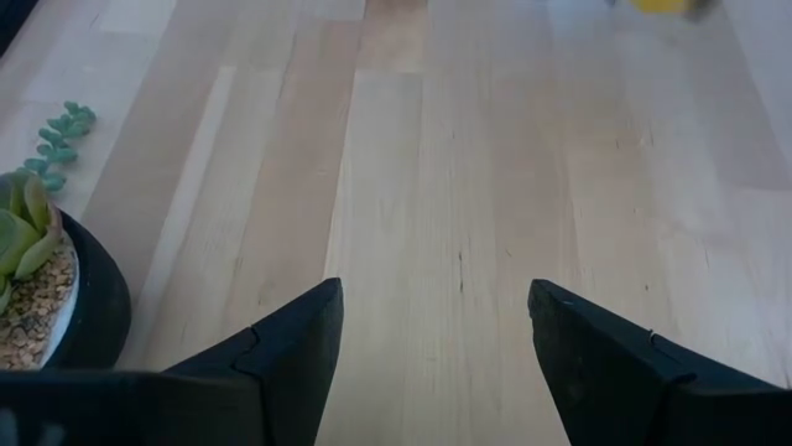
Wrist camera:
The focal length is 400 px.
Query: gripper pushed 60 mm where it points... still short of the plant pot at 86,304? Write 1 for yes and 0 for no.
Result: 0
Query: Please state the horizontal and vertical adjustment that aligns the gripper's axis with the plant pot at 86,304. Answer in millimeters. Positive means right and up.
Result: -131, -25
